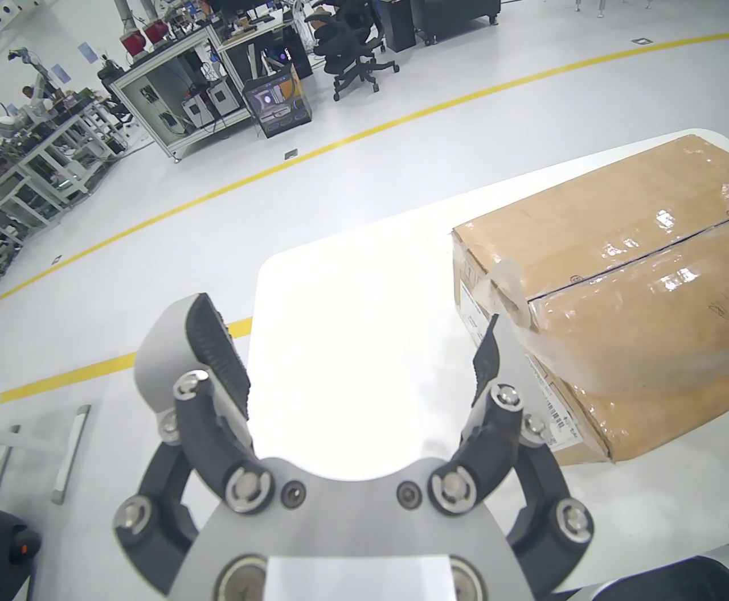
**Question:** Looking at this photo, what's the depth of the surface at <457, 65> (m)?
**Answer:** 2.257

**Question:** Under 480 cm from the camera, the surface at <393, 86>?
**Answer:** yes

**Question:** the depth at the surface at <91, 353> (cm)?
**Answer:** 158.5

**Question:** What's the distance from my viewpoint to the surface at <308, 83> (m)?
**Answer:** 3.064

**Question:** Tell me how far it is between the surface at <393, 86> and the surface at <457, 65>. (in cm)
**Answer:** 56.6

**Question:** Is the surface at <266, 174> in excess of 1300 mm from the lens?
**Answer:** yes

